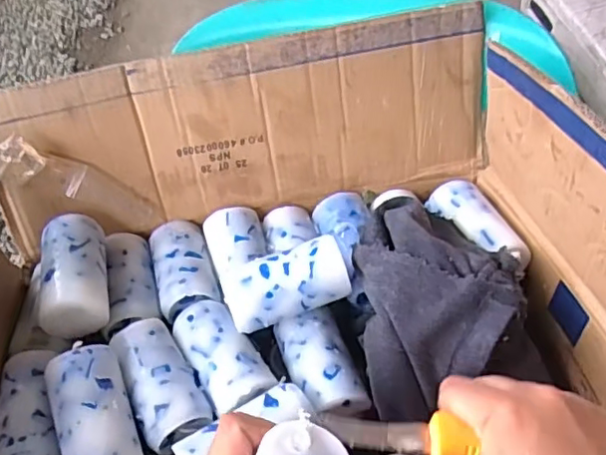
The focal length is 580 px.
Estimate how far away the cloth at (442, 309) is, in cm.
44.2
